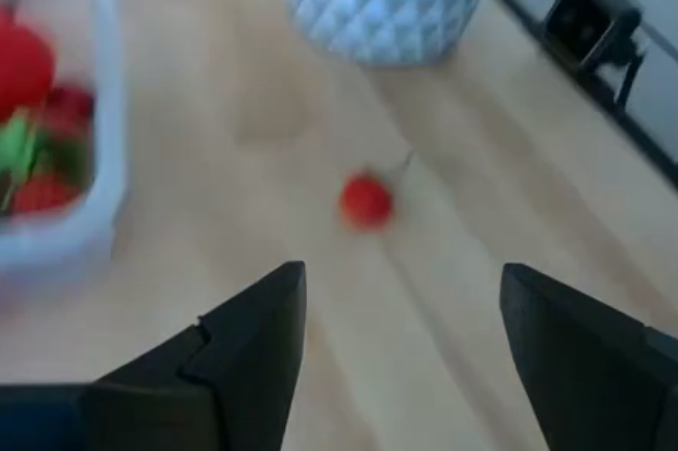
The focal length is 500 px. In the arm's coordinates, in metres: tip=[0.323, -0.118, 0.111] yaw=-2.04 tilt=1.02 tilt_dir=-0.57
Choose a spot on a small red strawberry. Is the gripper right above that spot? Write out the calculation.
Small red strawberry: at (43, 194)
Where the gripper would land: (343, 412)
Gap right in the picture ≈ -0.121 m
Gap up in the picture ≈ 0.064 m
Picture right, in the arm's axes = (cos(yaw), sin(yaw)) = (cos(-2.04), sin(-2.04)) = (-0.452, -0.892)
Picture up, in the arm's axes = (-sin(yaw), cos(yaw)) = (0.892, -0.452)
Move = gap right × picture right + gap up × picture up = -0.121 × (-0.452, -0.892) + 0.064 × (0.892, -0.452) = (0.112, 0.079) m
Goal = tip + move = (0.323, -0.118) + (0.112, 0.079) = (0.435, -0.039) m
Length of the move = √(0.112² + 0.079²) = 0.137 m
Lined up (within 0.02 m)? 0.137 ≥ 0.02, so no
